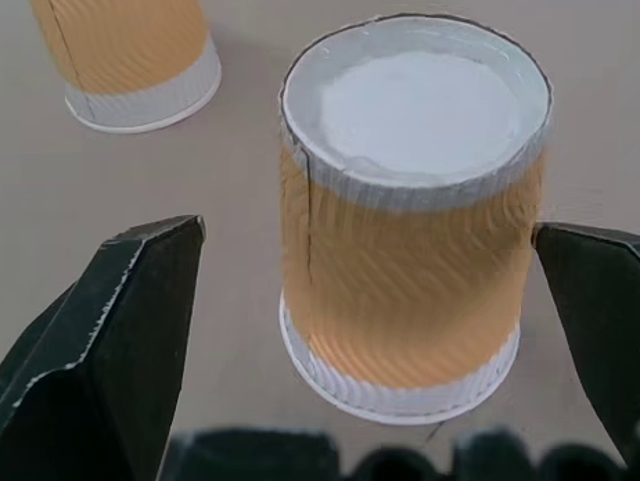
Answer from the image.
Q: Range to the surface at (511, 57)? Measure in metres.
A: About 0.109 m.
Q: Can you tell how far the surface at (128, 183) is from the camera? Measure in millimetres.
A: About 215 mm.
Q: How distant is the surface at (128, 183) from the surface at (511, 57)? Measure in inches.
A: About 6.2 in.
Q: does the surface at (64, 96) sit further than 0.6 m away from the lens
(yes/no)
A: No.
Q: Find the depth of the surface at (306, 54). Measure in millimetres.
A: About 111 mm.
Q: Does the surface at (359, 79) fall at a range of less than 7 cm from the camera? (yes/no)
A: No.
